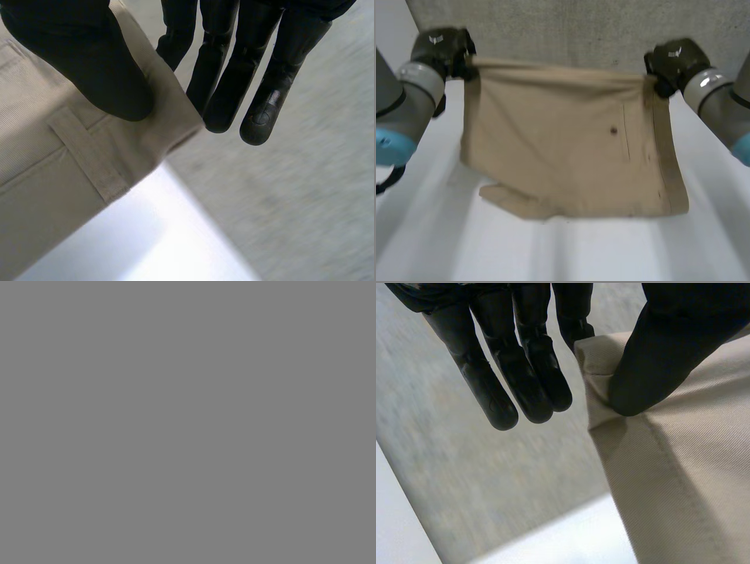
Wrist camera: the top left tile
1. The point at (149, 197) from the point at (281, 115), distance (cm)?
Close to 37 centimeters.
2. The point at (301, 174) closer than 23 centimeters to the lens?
No
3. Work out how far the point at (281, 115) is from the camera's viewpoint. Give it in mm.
The camera is 551 millimeters from the point at (281, 115).
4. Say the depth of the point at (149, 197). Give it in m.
About 0.52 meters from the camera.
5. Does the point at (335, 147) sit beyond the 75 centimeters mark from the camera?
No
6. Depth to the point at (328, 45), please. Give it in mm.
Maybe 505 millimeters.
